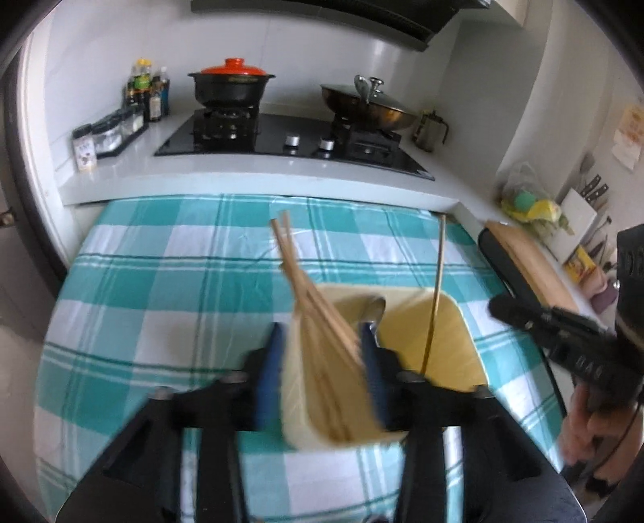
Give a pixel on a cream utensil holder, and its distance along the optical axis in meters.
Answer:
[451,346], 0.206 meters

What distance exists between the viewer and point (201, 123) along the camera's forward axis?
0.537 metres

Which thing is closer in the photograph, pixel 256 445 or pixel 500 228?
pixel 256 445

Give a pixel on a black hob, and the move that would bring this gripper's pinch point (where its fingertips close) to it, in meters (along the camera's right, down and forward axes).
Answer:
(290, 137), offset (-0.071, -0.346, 0.409)

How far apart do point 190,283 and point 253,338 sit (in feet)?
0.401

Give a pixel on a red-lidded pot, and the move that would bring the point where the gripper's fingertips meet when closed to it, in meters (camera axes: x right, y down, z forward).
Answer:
(232,83), offset (-0.222, -0.497, 0.341)

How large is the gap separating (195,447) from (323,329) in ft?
0.604

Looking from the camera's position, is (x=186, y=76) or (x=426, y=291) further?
(x=186, y=76)

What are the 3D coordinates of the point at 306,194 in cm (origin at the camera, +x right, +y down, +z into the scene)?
(-2.9, -15.0, 50.7)

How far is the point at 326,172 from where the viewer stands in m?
0.511

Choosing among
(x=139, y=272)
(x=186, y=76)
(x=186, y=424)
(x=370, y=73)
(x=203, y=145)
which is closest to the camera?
(x=186, y=424)

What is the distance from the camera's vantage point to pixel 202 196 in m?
0.442

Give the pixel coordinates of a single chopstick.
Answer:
(440,261)

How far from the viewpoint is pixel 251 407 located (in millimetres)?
75

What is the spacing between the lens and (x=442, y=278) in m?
0.437

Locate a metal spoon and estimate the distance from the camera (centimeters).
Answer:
(372, 308), 21.9 centimeters

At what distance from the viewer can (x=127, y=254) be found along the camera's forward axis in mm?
313

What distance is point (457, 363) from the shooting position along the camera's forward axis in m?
0.194

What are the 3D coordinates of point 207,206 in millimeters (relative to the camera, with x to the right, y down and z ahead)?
(-213, -113, 426)

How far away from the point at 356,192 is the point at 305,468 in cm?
51.0

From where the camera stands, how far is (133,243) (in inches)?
13.02

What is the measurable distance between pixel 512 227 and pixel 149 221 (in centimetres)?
88.6
